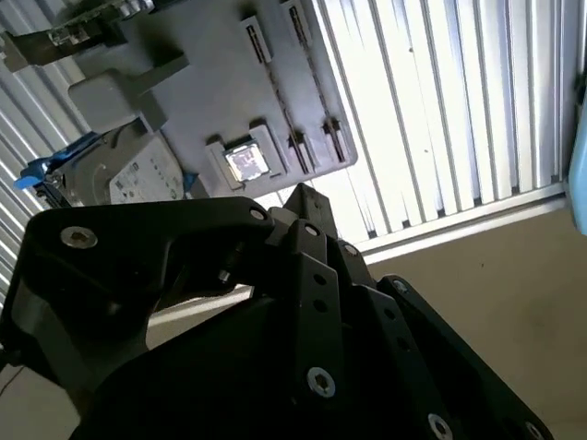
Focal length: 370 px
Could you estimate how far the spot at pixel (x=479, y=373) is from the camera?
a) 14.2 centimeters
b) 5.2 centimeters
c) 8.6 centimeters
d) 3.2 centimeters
c)
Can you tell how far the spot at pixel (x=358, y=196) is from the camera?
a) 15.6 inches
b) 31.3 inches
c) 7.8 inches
a)
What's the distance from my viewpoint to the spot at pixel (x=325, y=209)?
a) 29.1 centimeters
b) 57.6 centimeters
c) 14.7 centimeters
c)
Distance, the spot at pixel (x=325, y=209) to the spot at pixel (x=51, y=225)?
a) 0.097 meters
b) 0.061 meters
a)
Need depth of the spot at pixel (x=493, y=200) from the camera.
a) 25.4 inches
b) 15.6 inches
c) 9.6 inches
b)
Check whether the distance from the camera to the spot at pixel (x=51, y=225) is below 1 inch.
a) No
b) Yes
a)
